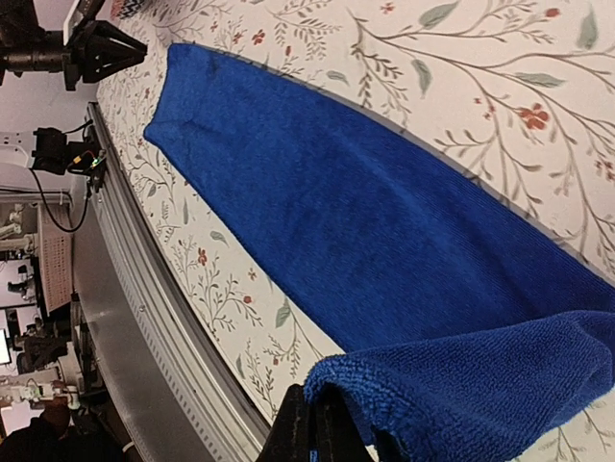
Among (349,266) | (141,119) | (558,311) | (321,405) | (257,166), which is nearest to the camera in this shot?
(321,405)

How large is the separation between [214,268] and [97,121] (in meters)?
0.579

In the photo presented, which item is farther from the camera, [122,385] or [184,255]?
[122,385]

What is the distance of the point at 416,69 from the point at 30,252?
65.63 inches

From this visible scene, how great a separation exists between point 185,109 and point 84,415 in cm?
107.4

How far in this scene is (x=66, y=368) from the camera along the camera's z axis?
84.8 cm

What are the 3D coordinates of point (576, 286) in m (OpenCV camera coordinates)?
(0.138, 0.030, 0.129)

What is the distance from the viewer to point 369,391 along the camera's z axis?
0.250ft

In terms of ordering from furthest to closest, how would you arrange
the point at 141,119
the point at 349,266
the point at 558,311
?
1. the point at 141,119
2. the point at 349,266
3. the point at 558,311

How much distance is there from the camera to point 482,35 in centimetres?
15.2

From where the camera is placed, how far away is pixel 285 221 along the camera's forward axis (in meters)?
0.249

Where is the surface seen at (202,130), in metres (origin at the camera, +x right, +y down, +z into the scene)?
(-0.109, -0.101, 0.313)

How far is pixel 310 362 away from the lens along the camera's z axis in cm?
24.5

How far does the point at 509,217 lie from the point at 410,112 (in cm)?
8.6

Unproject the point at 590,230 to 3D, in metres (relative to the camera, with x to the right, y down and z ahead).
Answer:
(0.145, 0.001, 0.125)

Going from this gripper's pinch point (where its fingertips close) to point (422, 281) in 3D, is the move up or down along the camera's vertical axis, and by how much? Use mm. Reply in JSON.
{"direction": "up", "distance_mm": 21}

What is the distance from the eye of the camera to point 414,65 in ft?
0.599

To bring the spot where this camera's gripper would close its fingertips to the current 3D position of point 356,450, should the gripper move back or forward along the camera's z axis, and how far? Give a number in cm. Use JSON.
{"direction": "back", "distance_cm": 3.5}

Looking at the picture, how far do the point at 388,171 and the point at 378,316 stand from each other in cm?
9.2

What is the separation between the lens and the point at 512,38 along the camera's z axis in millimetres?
142

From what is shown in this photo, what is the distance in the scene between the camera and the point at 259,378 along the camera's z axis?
28.6 centimetres

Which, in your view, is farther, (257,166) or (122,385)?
(122,385)

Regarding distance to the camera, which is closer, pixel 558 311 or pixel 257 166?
pixel 558 311

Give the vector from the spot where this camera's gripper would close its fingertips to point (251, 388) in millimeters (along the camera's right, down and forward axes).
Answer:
(-59, 105, 202)

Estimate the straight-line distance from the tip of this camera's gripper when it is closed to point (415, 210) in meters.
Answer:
0.128

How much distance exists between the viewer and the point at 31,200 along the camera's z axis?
0.713m

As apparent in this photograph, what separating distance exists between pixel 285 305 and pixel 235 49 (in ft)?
0.822
